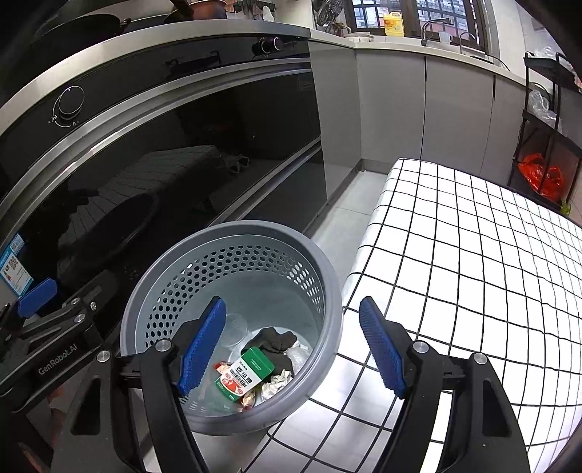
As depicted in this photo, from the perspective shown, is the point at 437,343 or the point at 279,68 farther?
the point at 279,68

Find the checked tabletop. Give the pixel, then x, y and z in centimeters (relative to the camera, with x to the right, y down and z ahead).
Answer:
(472, 255), at (24.1, 0.9, 22.8)

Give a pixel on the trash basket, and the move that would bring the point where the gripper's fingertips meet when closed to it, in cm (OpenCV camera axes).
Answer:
[329, 291], offset (3.3, 0.3, 7.6)

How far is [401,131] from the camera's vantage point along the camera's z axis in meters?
0.96

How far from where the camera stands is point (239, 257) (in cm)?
34.0

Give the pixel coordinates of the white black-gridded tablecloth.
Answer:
(490, 255)

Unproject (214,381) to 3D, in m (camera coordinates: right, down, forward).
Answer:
(-0.146, 0.248, 0.344)

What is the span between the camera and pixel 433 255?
24.1 centimetres

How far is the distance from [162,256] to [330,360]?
0.851 ft

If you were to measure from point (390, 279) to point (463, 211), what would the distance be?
0.683 ft

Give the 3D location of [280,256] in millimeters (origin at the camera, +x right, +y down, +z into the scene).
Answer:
(-17, 11, 309)

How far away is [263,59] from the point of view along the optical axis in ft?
1.27

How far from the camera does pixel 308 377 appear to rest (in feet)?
0.50

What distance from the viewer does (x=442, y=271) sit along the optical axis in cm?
22.2

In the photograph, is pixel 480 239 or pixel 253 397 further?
pixel 253 397

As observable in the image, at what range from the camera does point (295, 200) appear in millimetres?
714

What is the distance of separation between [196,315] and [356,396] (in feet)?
0.94

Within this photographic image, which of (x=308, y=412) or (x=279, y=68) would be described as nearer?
(x=308, y=412)

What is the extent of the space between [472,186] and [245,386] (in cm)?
55.7

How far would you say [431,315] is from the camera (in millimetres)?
189
